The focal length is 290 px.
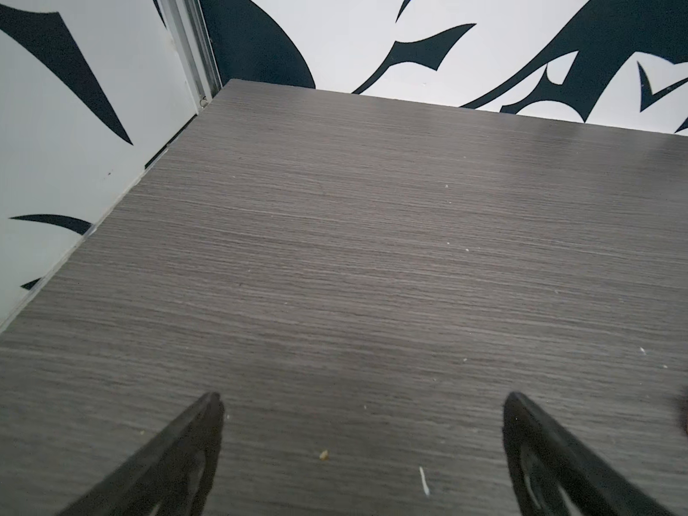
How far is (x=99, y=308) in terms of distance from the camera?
0.193 m

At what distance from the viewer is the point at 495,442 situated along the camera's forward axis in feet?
0.484

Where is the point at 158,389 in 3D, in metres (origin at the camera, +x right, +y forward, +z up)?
(-0.099, 0.164, -0.066)

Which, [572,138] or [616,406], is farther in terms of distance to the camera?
[572,138]

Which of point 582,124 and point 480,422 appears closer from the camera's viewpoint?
point 480,422

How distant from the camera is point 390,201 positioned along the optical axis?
256 millimetres

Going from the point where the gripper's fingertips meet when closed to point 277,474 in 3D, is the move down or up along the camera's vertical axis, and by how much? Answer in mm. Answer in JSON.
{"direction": "down", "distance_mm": 47}

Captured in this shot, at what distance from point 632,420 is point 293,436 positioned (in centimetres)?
18.3

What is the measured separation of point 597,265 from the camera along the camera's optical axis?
0.710 feet

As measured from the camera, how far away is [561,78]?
352 millimetres

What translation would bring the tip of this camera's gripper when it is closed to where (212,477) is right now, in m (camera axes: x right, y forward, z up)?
(-0.047, 0.002, -0.019)

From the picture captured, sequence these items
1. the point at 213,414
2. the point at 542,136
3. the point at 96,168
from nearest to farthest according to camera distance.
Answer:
the point at 213,414 → the point at 96,168 → the point at 542,136

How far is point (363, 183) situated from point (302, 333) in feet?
0.490

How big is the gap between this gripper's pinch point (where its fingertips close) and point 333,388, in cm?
7.1

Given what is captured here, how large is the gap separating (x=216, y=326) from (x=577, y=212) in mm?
311

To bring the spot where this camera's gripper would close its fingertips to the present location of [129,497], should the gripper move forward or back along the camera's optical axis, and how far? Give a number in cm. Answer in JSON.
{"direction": "back", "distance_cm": 3.2}

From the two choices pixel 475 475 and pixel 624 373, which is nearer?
pixel 475 475

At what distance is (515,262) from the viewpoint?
217 mm

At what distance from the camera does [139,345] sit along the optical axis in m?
0.178

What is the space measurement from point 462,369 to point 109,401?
193 mm

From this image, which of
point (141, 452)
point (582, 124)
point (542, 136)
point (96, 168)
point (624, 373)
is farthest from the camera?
point (582, 124)

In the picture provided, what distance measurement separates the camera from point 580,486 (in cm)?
6.2

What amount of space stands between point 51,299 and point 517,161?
407mm

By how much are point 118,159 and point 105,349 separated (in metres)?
0.232

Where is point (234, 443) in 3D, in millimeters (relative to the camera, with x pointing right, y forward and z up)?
(-53, 148, -85)

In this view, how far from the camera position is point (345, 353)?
0.175 metres

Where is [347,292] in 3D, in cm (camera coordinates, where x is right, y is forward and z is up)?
(0.3, 20.0, -2.2)
